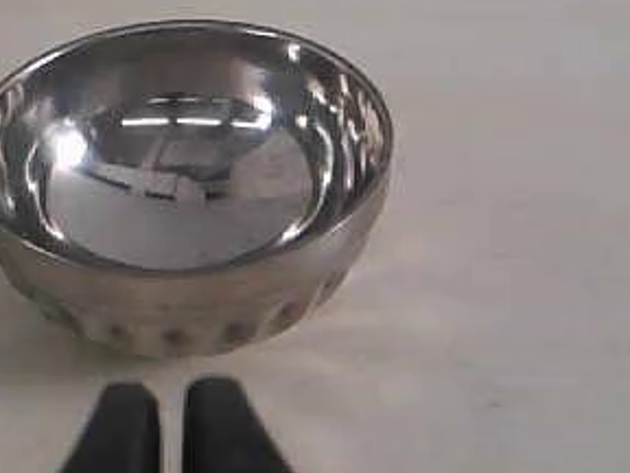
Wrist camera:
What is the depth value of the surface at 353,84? Around 36.4 cm.
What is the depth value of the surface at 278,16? Around 52.8 cm.
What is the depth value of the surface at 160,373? Around 35.0 cm.
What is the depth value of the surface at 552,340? Around 36.8 cm.
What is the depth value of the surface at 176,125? Around 37.5 cm.
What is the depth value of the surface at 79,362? Around 35.3 cm.
